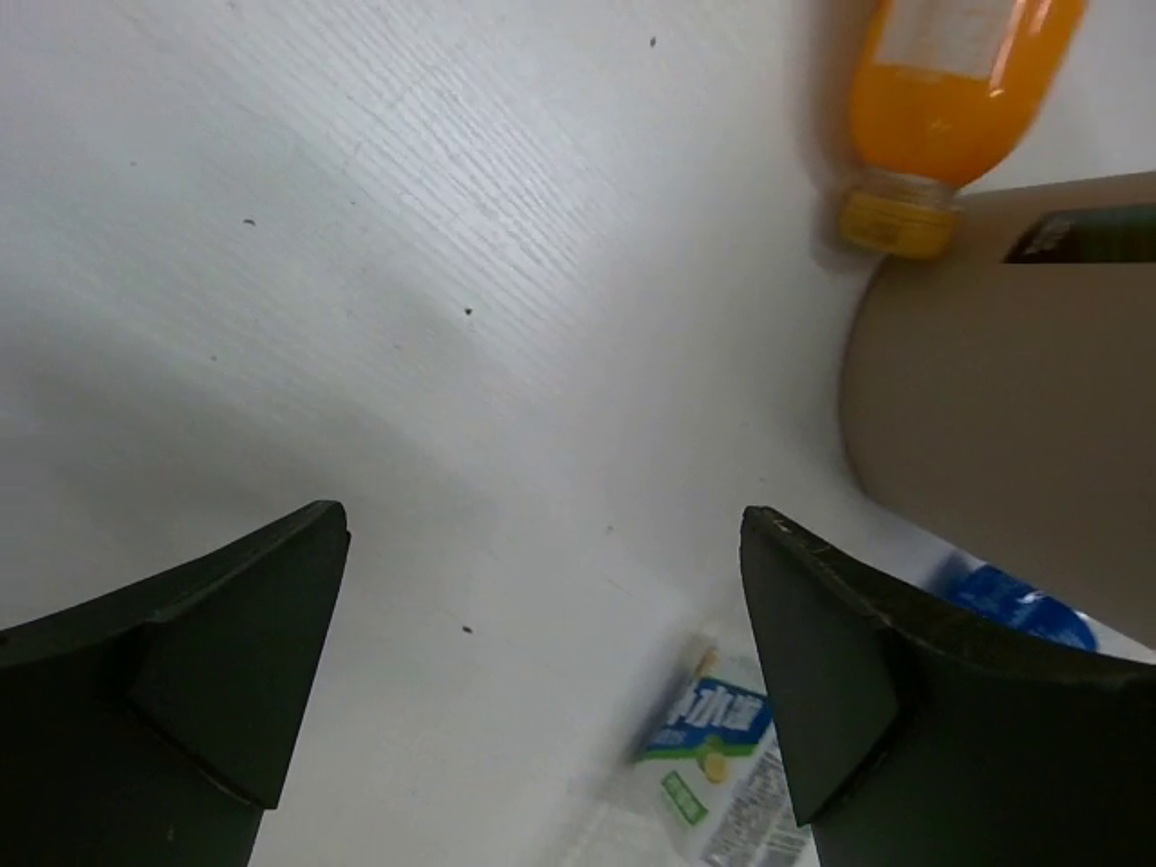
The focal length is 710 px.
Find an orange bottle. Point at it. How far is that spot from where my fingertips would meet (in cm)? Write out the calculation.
Where the fingertips would meet: pixel (538, 520), depth ~ 14.9 cm
Orange bottle: pixel (952, 76), depth ~ 22.3 cm
Forward = object depth - fingertip depth = 22.3 - 14.9 = 7.4 cm
Right of the fingertips ~ 12.9 cm
Down from the fingertips ~ -13.3 cm
Straight-line distance = sqrt(forward**2 + right**2 + down**2) = sqrt(7.4**2 + 12.9**2 + (-13.3)**2) = 20.0 cm
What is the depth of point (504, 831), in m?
0.304
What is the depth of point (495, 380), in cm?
24.7
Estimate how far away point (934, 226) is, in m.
0.256
